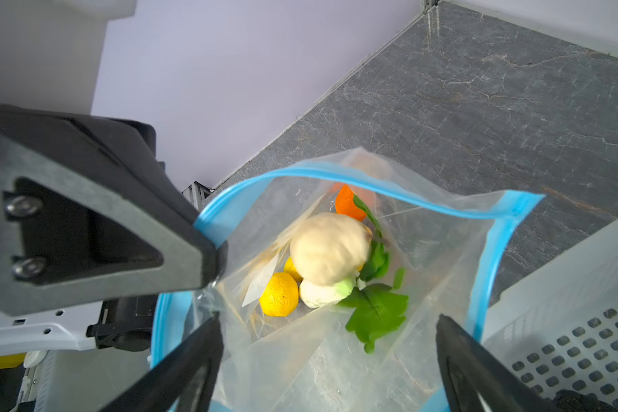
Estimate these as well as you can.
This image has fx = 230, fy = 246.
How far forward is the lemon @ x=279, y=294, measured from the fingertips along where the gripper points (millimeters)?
157 millimeters.
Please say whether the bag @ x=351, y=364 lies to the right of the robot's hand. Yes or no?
Yes.
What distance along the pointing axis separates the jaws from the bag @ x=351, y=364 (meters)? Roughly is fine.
0.11 meters.
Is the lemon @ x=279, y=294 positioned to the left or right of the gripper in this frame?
Left.
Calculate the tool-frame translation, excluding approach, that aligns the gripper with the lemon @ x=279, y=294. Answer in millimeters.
61 millimeters left and 155 millimeters down.
